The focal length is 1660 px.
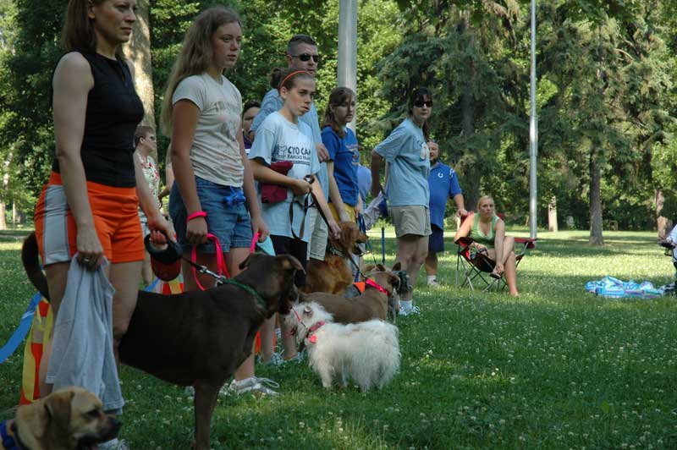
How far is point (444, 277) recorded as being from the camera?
112ft

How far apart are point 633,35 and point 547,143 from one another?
734 cm

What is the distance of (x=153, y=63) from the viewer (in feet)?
178

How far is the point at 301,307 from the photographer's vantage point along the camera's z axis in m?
12.5

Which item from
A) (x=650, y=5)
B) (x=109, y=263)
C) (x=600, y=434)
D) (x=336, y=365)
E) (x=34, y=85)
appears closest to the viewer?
(x=109, y=263)

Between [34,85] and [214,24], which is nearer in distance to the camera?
[214,24]

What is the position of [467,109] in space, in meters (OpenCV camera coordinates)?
(5.52, -4.94, 70.87)

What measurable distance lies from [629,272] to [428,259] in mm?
10052

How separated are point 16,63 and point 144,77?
2279cm

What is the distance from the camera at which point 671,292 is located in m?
27.1

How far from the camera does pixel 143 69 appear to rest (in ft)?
114

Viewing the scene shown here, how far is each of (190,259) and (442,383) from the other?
3.22m

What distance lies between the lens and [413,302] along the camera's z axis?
913 inches

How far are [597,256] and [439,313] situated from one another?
3302cm

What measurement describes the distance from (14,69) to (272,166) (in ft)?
151

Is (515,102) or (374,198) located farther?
(515,102)

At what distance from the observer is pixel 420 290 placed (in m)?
27.3

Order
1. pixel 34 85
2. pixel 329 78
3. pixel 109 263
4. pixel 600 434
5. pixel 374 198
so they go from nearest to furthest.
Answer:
pixel 109 263 → pixel 600 434 → pixel 374 198 → pixel 34 85 → pixel 329 78

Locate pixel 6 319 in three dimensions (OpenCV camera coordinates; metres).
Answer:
(-3.56, 1.01, 17.77)

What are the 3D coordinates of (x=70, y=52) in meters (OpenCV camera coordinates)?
(-1.16, -0.74, 7.17)

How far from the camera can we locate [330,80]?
79.1 m

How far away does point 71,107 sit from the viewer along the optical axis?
22.8ft

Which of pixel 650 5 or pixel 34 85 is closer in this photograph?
pixel 34 85
